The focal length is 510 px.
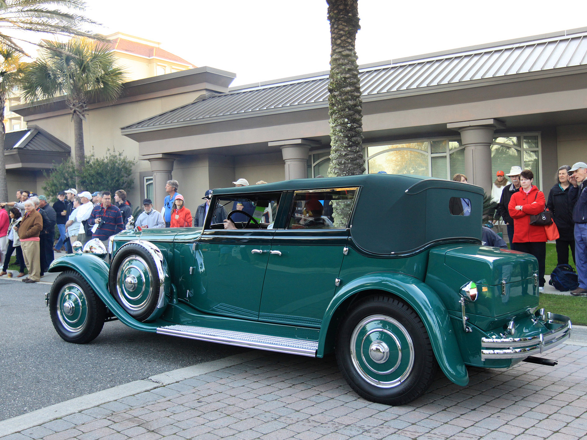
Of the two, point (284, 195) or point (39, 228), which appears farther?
point (39, 228)

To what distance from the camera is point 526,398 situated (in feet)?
12.9

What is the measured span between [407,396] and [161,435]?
1.73 metres

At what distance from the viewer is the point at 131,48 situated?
162ft

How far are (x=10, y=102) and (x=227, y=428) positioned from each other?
161ft

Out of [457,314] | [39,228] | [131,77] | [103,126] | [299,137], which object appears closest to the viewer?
[457,314]

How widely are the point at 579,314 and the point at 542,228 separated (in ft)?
5.07

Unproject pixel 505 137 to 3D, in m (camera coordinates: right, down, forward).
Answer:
(6.08, -2.37, 14.76)

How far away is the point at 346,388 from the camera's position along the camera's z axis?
422cm

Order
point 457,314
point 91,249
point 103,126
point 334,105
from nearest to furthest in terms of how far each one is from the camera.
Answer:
point 457,314
point 91,249
point 334,105
point 103,126

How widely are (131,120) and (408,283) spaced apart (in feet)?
64.9

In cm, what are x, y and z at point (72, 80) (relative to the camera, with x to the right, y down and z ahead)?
(-833, -527, 1943)

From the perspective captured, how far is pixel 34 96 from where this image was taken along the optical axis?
19.9m

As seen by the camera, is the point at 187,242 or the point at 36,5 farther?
the point at 36,5

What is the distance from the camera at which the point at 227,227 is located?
205 inches

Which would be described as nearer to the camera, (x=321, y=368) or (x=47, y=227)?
(x=321, y=368)

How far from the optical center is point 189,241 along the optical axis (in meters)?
5.15

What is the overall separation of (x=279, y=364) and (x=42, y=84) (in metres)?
18.4

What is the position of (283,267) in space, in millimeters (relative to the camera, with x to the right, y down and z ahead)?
(-89, 415, 4457)

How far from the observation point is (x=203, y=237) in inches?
198

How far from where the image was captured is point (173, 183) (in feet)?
32.0

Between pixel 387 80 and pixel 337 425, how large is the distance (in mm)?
12805

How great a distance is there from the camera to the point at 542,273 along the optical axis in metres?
7.54
